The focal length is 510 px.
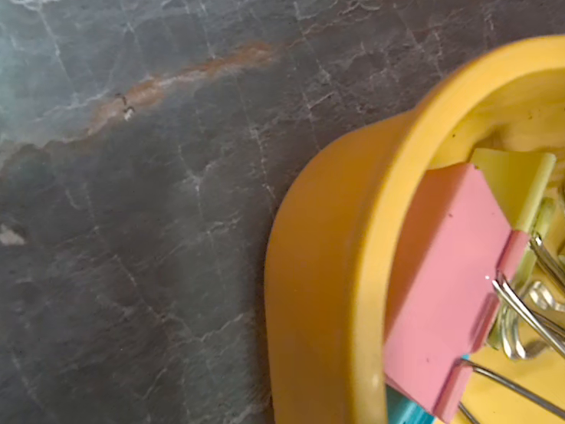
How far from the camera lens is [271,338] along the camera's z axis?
0.443 feet

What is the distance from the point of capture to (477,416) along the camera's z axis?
0.595ft

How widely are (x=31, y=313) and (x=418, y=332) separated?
0.094 meters

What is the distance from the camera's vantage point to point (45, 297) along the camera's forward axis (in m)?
0.124

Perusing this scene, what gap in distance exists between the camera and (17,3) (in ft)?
0.386

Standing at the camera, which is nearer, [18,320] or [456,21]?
[18,320]

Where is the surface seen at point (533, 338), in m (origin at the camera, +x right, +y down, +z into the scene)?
(0.085, 0.040, 0.190)

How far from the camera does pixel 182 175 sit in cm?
13.7

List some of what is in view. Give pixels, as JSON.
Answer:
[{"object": "box wall", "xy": [323, 272]}]

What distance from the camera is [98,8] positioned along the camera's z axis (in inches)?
4.96

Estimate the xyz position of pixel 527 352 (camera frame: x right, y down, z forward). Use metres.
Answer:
(0.083, 0.044, 0.189)

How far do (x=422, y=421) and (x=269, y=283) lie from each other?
6.6cm

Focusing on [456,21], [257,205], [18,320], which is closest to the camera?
[18,320]

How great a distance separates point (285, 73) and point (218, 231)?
48 mm

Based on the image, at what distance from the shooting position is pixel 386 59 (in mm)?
164

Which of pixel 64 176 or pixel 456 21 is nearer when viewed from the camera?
pixel 64 176

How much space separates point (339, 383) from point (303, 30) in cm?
10.0

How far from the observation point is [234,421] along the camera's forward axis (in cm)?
14.6
